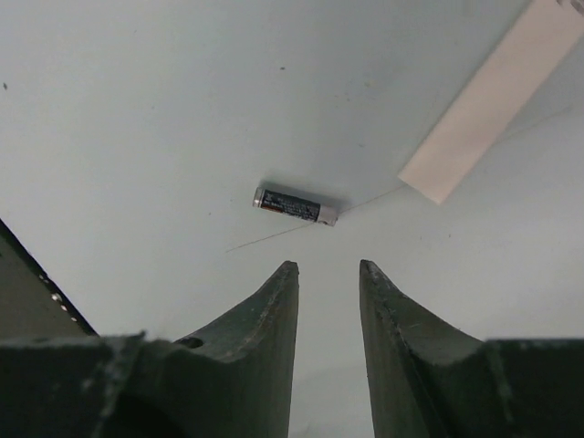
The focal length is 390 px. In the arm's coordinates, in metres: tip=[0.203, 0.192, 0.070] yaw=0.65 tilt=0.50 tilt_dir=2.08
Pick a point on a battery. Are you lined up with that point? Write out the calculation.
Battery: at (274, 201)
Spot straight below the gripper: (320, 211)
Error right in the picture ≈ -0.024 m
Error up in the picture ≈ 0.007 m
Picture right, in the arm's axes = (cos(yaw), sin(yaw)) = (cos(0.65), sin(0.65)) = (0.796, 0.605)
Picture up, in the arm's axes = (-sin(yaw), cos(yaw)) = (-0.605, 0.796)
Move = error right × picture right + error up × picture up = -0.024 × (0.796, 0.605) + 0.007 × (-0.605, 0.796) = (-0.023, -0.009) m
Target = tip + move = (0.203, 0.192) + (-0.023, -0.009) = (0.180, 0.183) m
Distance to move = √((-0.023)² + (-0.009)²) = 0.025 m
Lined up (within 0.02 m)? 0.025 ≥ 0.02, so no
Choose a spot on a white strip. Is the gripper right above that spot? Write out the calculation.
White strip: at (553, 23)
Spot straight below the gripper: (320, 211)
Error right in the picture ≈ 0.103 m
Error up in the picture ≈ 0.088 m
Picture right, in the arm's axes = (cos(yaw), sin(yaw)) = (cos(0.65), sin(0.65)) = (0.796, 0.605)
Picture up, in the arm's axes = (-sin(yaw), cos(yaw)) = (-0.605, 0.796)
Move = error right × picture right + error up × picture up = 0.103 × (0.796, 0.605) + 0.088 × (-0.605, 0.796) = (0.029, 0.132) m
Target = tip + move = (0.203, 0.192) + (0.029, 0.132) = (0.232, 0.324) m
Distance to move = √(0.029² + 0.132²) = 0.135 m
Lined up (within 0.02 m)? 0.135 ≥ 0.02, so no
